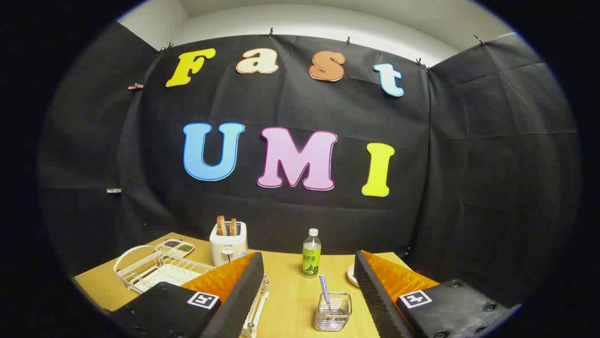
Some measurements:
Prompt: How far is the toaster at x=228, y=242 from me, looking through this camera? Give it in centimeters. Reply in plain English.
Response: The camera is separated from the toaster at x=228, y=242 by 50.9 cm.

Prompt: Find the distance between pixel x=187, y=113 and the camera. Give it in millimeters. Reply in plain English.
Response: In this image, the depth of pixel x=187, y=113 is roughly 789 mm.

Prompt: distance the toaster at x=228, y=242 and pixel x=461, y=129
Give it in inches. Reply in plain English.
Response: The toaster at x=228, y=242 and pixel x=461, y=129 sit about 46.6 in from each other.

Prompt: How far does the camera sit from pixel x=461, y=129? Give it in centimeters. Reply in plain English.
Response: Along the camera's viewing axis, pixel x=461, y=129 is 68.3 cm out.

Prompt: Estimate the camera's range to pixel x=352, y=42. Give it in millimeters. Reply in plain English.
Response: Pixel x=352, y=42 sits 869 mm from the camera.

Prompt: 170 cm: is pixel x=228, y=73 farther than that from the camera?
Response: No

